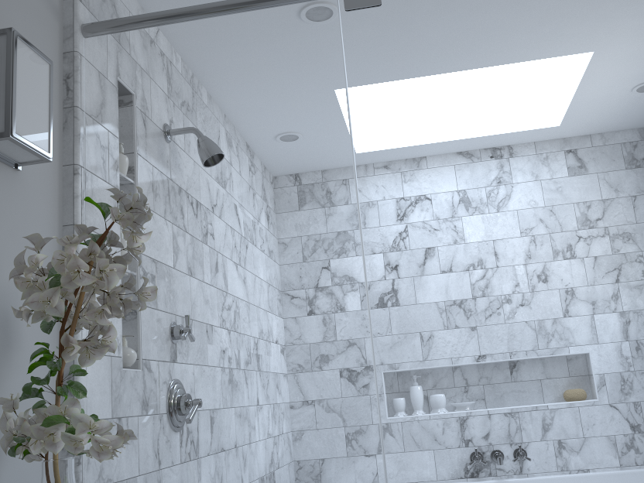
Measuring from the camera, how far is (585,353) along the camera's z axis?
18.0 feet

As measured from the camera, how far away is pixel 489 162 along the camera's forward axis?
660 cm

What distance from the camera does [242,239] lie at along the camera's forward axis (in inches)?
242

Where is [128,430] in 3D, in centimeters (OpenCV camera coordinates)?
(-35, 35, 126)

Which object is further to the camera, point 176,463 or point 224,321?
point 224,321

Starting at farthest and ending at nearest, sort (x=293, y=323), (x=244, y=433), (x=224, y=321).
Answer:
(x=293, y=323) > (x=224, y=321) > (x=244, y=433)

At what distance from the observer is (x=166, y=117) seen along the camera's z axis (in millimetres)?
6022

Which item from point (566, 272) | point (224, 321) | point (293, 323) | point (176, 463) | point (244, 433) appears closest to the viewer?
point (176, 463)

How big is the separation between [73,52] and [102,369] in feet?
10.4

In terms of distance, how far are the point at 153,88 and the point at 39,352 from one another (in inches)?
201

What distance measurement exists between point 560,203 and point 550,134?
2.40 feet

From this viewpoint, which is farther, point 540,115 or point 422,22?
point 540,115

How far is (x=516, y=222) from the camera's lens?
6227 mm

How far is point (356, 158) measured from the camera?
6.88m

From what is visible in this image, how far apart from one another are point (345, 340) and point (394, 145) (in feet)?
6.59

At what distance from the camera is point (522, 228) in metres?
6.18

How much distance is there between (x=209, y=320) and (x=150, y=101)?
205cm

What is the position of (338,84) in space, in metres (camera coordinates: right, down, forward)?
(0.15, -1.45, 6.34)

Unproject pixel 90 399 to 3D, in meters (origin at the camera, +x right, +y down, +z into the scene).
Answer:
(-1.49, 1.02, 4.46)

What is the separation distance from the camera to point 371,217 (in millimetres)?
6635

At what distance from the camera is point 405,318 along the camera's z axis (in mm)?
6020

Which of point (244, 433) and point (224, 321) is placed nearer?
point (244, 433)

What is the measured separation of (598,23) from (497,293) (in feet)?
8.03
